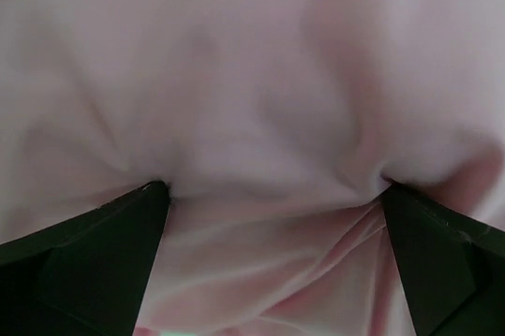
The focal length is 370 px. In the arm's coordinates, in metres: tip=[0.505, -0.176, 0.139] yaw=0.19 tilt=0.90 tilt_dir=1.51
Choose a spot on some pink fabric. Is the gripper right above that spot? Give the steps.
Pink fabric: pixel (267, 65)
Going straight down, the gripper lands at: (273, 189)
Error right in the image ≈ -0.007 m
Error up in the image ≈ 0.046 m
Image right, in the arm's axes = (cos(yaw), sin(yaw)) = (cos(0.19), sin(0.19)) = (0.982, 0.189)
Image up, in the arm's axes = (-sin(yaw), cos(yaw)) = (-0.189, 0.982)
Move = error right × image right + error up × image up = -0.007 × (0.982, 0.189) + 0.046 × (-0.189, 0.982) = (-0.016, 0.044) m
Goal = tip + move = (0.505, -0.176) + (-0.016, 0.044) = (0.489, -0.132) m
Length of the move = √((-0.016)² + 0.044²) = 0.047 m
Lined up (within 0.02 m)? 0.047 ≥ 0.02, so no
